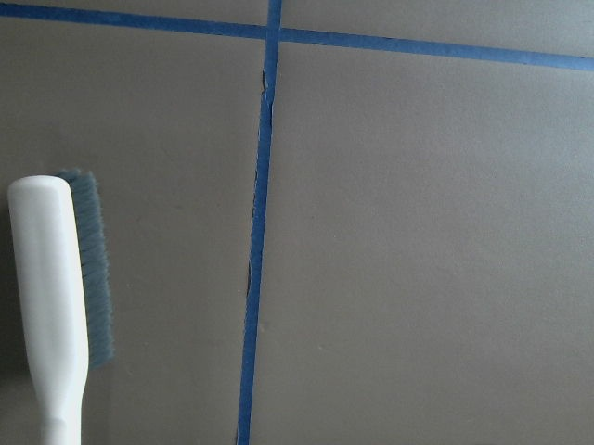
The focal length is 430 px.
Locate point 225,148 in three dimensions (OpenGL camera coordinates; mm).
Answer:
(-56, 56, -333)

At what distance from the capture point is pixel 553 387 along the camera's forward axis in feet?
1.172

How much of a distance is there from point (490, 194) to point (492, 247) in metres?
0.043

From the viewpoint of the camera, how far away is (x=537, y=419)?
35.8 cm

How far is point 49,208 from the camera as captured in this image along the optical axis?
0.276 metres

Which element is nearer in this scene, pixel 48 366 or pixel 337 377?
pixel 48 366

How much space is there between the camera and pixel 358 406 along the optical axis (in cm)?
35.0

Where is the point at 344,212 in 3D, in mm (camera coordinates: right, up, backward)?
(37, 7, -341)

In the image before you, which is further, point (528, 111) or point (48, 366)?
point (528, 111)

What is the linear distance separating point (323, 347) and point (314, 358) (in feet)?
0.039

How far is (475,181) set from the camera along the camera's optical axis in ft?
1.128

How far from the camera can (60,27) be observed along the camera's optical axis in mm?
321

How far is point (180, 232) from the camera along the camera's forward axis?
0.337 m

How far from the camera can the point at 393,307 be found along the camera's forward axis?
0.347 meters

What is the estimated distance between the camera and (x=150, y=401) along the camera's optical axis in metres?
0.344

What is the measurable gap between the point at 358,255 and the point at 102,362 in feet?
0.724

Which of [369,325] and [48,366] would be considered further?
[369,325]

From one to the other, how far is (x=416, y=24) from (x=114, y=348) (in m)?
0.348

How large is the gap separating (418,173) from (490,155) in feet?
0.198

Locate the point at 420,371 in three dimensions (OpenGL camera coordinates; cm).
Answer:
(10.0, -12.3, -35.1)

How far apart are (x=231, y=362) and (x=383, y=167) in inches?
7.78
